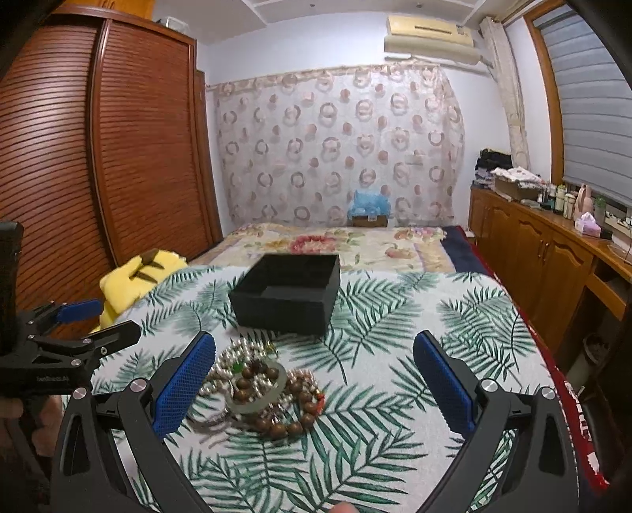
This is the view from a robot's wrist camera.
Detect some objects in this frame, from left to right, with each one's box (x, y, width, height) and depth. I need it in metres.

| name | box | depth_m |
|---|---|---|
| yellow plush toy | [93, 249, 94, 83] | 0.577 |
| patterned curtain | [212, 62, 252, 164] | 2.002 |
| black open box | [229, 254, 111, 81] | 0.393 |
| blue plastic bag | [348, 190, 43, 29] | 2.044 |

